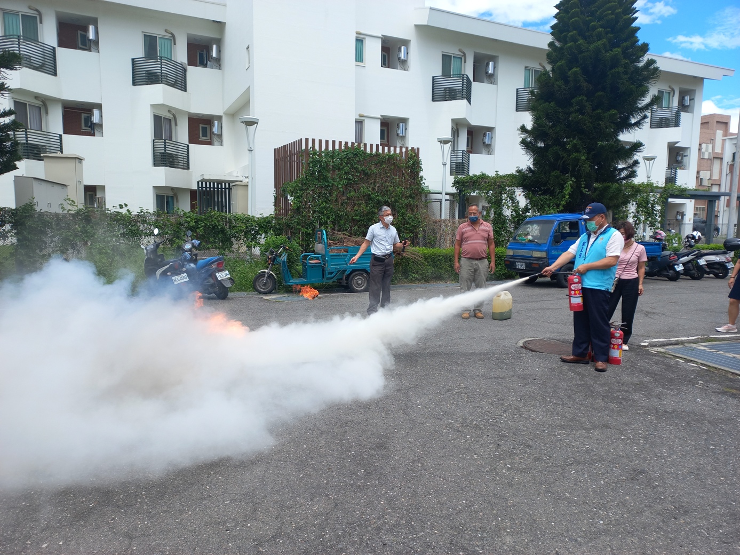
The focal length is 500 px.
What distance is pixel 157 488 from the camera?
3.33 meters

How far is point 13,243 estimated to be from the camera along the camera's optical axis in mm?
11977

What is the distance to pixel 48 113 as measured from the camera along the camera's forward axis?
2044 cm

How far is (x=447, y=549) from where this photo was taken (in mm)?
2785

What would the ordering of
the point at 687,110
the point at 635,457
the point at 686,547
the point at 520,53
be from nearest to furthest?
the point at 686,547 → the point at 635,457 → the point at 520,53 → the point at 687,110

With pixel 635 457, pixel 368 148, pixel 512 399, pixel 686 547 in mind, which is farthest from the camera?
pixel 368 148

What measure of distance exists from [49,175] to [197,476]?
18.2 metres

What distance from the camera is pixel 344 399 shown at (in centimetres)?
493

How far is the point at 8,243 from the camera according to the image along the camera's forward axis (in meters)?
11.9

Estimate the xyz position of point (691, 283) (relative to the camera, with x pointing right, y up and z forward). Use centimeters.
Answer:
(1008, -19, 1574)

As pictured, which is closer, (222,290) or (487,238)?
(487,238)

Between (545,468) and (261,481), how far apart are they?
2.05 m

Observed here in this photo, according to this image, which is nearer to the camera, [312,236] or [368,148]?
[312,236]

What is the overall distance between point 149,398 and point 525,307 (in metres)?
8.24

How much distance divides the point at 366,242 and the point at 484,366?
3.32 metres

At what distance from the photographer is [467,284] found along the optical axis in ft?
30.6

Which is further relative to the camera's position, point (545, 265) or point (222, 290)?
point (545, 265)

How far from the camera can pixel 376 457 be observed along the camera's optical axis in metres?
3.81

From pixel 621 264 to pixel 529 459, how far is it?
4.12 meters

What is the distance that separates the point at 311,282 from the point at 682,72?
28.2m

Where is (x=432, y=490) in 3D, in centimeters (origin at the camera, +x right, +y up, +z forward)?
(42, -142, 337)

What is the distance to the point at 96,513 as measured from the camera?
3.06 meters

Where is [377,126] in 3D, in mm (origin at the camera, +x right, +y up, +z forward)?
(340, 6893, 22906)
